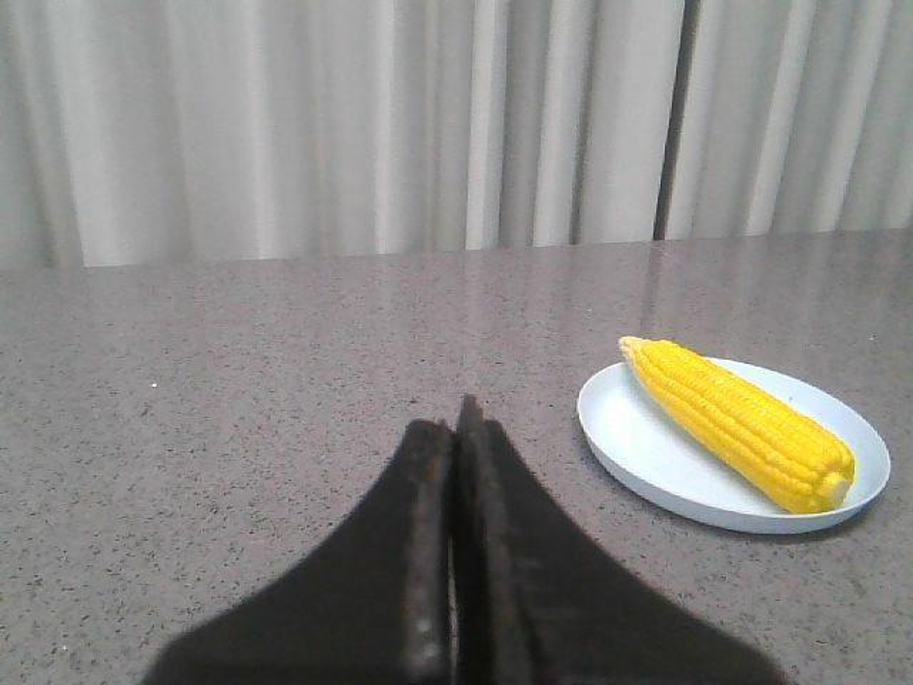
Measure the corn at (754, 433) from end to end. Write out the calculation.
True size ≈ 17.9 cm
Edges: (619, 340), (843, 495)
Apparent size = √((843 − 619)² + (495 − 340)²) = 272 px
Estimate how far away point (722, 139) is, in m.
0.87
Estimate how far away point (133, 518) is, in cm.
37.8
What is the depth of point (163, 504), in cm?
38.9
